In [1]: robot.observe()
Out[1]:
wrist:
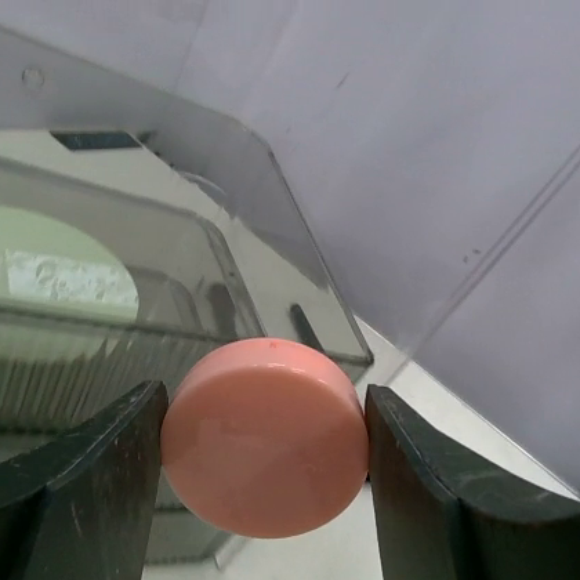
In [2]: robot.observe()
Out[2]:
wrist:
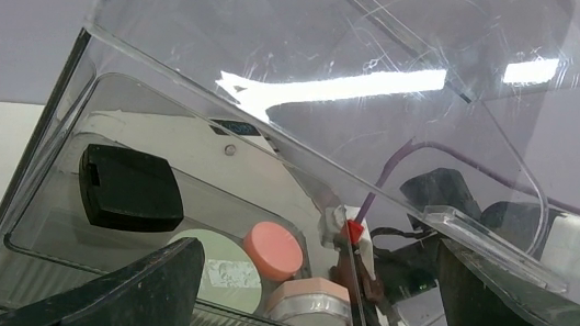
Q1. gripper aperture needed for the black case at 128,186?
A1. 70 millimetres.

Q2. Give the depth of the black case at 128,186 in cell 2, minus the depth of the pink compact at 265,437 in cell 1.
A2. 178 millimetres.

